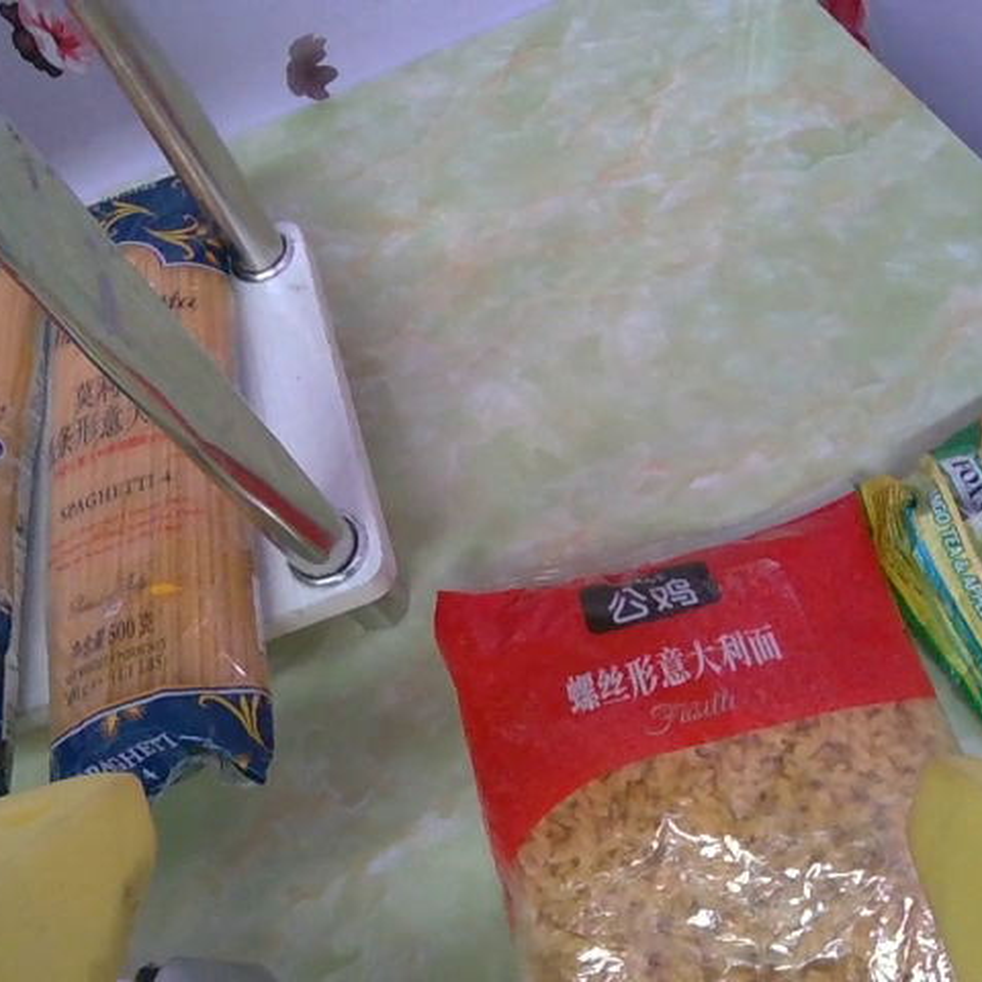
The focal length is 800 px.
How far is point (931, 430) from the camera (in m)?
0.344
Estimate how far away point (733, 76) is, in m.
0.461
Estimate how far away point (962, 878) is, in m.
0.083
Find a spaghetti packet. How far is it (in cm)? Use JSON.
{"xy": [152, 618], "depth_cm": 25.9}
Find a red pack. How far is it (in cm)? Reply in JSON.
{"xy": [702, 727], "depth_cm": 26.4}
